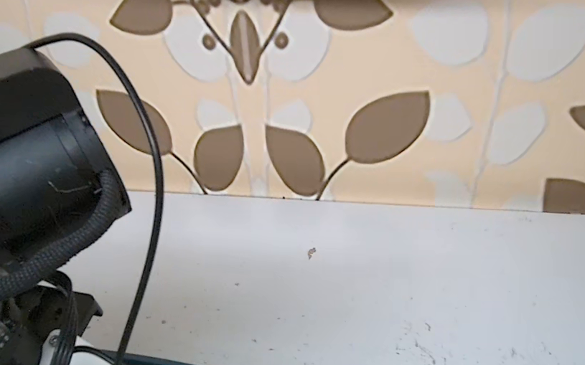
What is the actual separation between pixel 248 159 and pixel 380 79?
19.2 centimetres

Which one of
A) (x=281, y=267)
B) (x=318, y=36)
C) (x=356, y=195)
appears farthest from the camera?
(x=356, y=195)

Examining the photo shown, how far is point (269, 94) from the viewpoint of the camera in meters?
0.603

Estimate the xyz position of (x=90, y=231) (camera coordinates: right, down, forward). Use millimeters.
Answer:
(-74, 17, 175)

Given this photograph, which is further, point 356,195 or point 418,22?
point 356,195

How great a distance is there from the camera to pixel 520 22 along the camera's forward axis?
0.516m

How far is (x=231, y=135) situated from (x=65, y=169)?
1.523 feet

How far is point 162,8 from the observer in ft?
1.933

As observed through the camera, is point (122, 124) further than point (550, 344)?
Yes

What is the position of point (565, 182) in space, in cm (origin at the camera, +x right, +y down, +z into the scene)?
(31.6, 0.3, 56.7)

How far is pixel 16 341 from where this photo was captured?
203 mm

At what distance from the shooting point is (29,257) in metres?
0.173

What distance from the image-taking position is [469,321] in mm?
417

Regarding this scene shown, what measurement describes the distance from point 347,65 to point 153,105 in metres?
0.257

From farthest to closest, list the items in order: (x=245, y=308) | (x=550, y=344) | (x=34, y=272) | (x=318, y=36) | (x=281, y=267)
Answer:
(x=318, y=36)
(x=281, y=267)
(x=245, y=308)
(x=550, y=344)
(x=34, y=272)

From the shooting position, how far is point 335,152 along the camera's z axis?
0.614 metres

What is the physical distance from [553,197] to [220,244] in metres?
0.394

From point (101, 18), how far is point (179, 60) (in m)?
0.105

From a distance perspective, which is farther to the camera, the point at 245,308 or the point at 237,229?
the point at 237,229

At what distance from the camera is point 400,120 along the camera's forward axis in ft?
1.910

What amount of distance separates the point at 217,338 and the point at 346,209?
245mm

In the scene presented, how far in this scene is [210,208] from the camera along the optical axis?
62.3 centimetres

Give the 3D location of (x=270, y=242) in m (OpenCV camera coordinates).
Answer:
(-0.024, 0.066, 0.546)
